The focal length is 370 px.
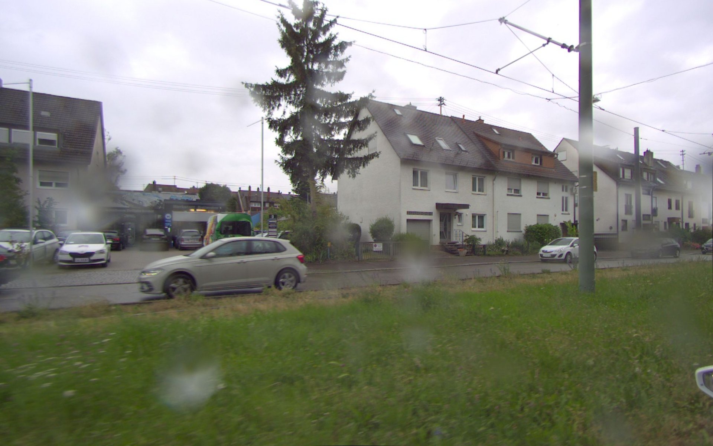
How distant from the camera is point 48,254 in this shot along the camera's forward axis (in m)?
16.6

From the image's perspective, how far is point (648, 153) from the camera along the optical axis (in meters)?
49.9

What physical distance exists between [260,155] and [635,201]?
138 feet

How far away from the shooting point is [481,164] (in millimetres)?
28674

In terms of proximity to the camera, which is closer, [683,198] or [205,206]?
[205,206]

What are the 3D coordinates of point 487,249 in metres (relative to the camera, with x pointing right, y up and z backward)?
(8.92, -1.57, -25.56)

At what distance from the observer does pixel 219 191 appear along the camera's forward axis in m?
79.9

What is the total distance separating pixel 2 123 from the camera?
2829cm

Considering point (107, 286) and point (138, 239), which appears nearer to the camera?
point (107, 286)

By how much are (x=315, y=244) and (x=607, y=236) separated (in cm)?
3222

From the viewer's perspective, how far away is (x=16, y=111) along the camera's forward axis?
30945 millimetres

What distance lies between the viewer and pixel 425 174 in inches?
1040

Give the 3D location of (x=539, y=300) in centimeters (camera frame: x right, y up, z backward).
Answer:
(331, -132, -671)

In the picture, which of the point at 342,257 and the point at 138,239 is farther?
the point at 138,239

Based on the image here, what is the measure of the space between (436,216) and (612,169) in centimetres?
2650

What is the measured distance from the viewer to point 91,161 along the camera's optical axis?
33.2 metres

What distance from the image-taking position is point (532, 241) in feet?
92.1

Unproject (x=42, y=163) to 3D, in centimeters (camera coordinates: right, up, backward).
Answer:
(-2519, 473, -2912)

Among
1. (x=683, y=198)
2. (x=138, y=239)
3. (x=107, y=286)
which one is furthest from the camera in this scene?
(x=683, y=198)

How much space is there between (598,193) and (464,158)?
22.0m

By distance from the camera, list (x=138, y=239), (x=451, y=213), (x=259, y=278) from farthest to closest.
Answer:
(x=138, y=239) > (x=451, y=213) > (x=259, y=278)

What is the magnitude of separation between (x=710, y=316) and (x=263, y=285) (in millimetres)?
7760

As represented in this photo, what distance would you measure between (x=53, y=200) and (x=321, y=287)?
31414mm
